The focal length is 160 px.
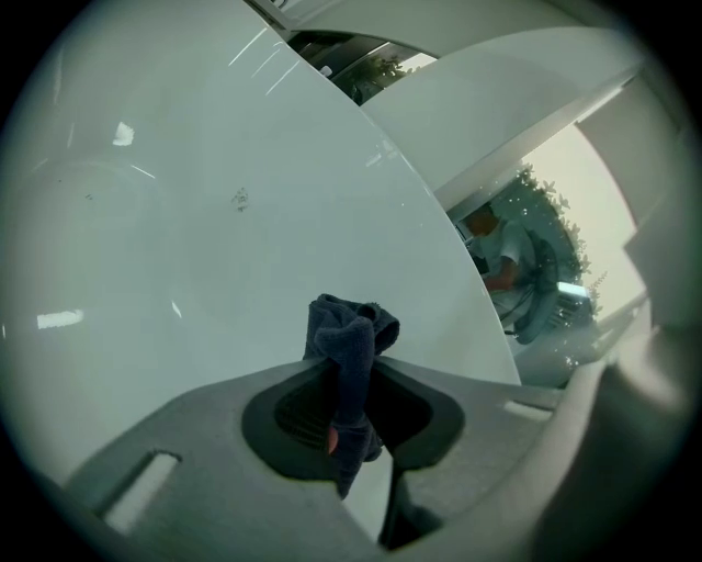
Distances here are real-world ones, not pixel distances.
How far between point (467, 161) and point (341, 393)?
27.1cm

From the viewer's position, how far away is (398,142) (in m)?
0.187

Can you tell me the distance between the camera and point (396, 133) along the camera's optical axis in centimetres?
18.6

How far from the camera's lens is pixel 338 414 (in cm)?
9.1

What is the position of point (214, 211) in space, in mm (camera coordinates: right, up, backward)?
(-228, 112, -224)

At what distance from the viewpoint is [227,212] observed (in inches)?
8.62

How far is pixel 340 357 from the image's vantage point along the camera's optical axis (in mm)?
85

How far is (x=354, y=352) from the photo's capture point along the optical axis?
0.276ft

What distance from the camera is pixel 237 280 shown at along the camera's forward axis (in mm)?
227

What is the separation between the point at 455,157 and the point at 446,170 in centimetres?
2.4

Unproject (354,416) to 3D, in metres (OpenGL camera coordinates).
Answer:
(0.004, -0.090, -0.089)

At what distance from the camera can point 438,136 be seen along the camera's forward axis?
165 millimetres

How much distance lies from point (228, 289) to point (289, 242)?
0.437 ft

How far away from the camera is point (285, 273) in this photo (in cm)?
21.2

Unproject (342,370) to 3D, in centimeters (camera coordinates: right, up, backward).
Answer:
(-0.4, -5.2, -8.6)
